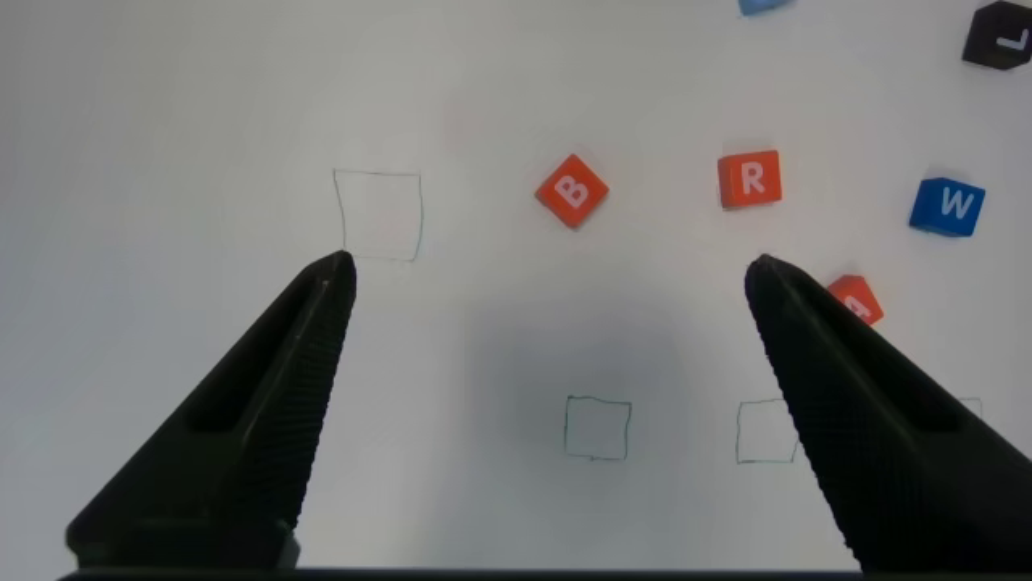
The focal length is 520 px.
1. What does the green-outlined square @ x=597, y=428 measure across (meters)?
Approx. 0.040 metres.
2. Report the depth value at the green-outlined square @ x=597, y=428. Measure in meters.
Approx. 0.316 metres.
3. Distance, the green-outlined square @ x=597, y=428 to the orange-red block @ x=844, y=284 (meters)?
Approx. 0.170 metres.
4. what is distance of the orange-red block @ x=844, y=284 to the camera
Measure in meters.
Approx. 0.309 metres.
